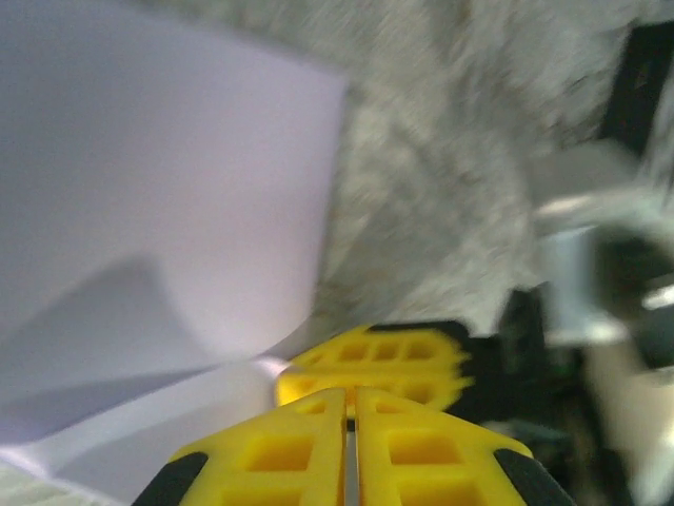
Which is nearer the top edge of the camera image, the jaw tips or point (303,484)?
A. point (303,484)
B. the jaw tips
B
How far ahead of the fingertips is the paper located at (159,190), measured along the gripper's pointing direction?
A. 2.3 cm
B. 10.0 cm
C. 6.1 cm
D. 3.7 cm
D
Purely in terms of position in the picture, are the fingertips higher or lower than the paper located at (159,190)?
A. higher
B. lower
B
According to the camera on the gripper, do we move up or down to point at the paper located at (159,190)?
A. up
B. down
A
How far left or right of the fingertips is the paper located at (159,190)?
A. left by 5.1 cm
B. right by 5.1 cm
A
